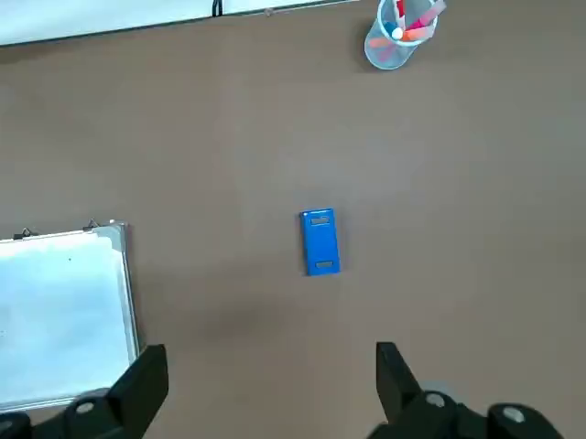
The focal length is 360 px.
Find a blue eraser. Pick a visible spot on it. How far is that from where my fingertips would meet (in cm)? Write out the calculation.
Where the fingertips would meet: pixel (274, 345), depth: about 15.6 cm
Blue eraser: pixel (318, 223), depth: about 58.7 cm
Ahead = object depth - fingertip depth = 58.7 - 15.6 = 43.1 cm
Right of the fingertips: about 4.8 cm
Down from the fingertips: about -5.0 cm
Distance = sqrt(ahead^2 + right^2 + down^2) = sqrt(43.1^2 + 4.8^2 + (-5.0)^2) = 43.7 cm
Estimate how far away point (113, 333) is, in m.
0.61
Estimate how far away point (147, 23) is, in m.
0.60
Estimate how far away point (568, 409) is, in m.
0.63
